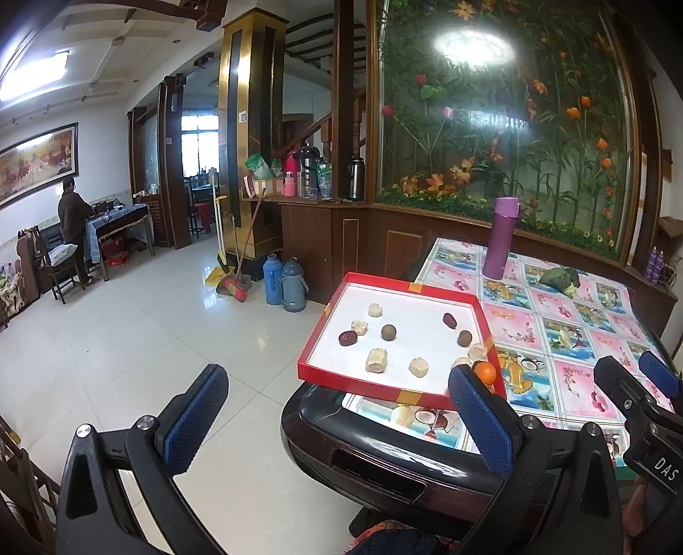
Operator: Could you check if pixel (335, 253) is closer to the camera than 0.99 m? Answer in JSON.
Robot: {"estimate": false}
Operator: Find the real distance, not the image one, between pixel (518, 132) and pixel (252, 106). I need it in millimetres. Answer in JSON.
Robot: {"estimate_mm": 1931}
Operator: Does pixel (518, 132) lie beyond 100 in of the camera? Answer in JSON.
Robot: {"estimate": false}
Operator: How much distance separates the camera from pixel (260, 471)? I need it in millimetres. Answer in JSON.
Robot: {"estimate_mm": 830}
